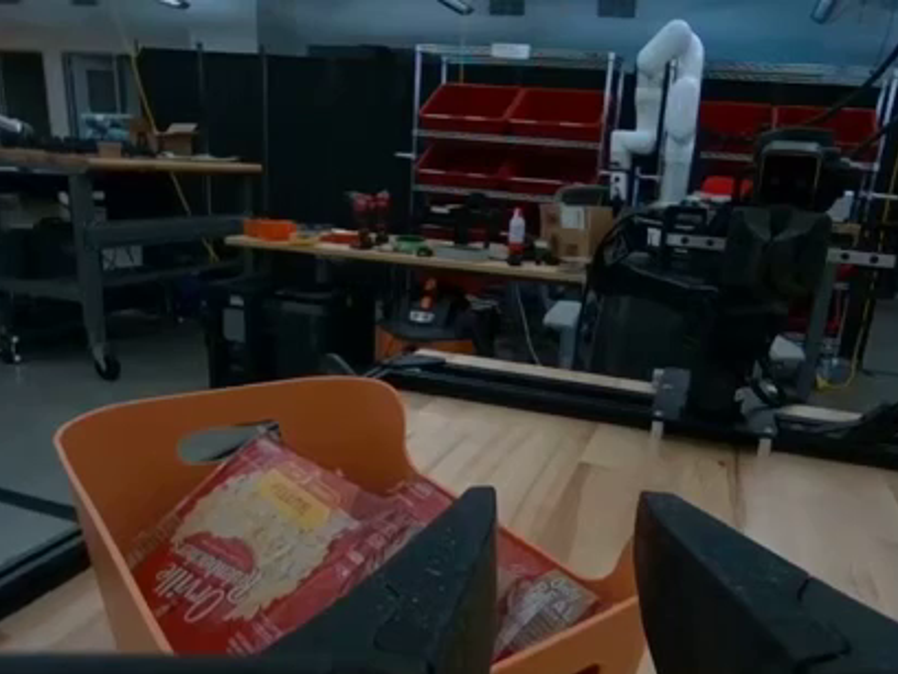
Prompt: From the tips of the fingers, how far is it to the basket near <339, 413>? (in metres) No need to be exact.
Response: 0.36 m.

